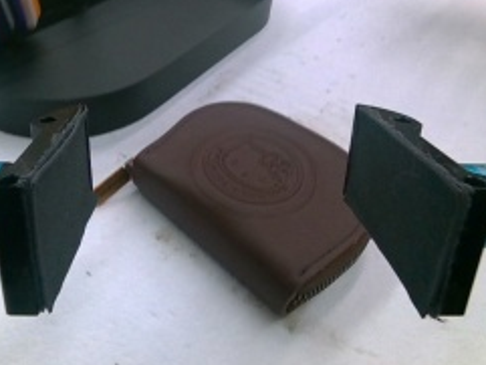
I need the width of the pouch. Report lengths in cm. 10.6 centimeters.
camera to the pouch distance pls
Report lengths in cm. 20.3 centimeters.
